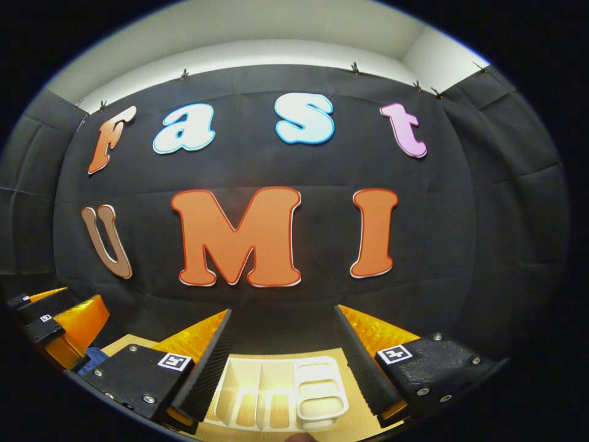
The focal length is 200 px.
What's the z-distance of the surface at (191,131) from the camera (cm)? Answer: It's roughly 50.2 centimetres from the lens.
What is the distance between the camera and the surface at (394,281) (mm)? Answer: 573 millimetres or so.
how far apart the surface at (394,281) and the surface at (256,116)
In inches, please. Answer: 29.3 inches
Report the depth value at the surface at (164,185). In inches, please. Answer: Roughly 18.9 inches.
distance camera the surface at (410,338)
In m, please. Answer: It's about 0.079 metres away.
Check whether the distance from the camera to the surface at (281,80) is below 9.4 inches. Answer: Nope.
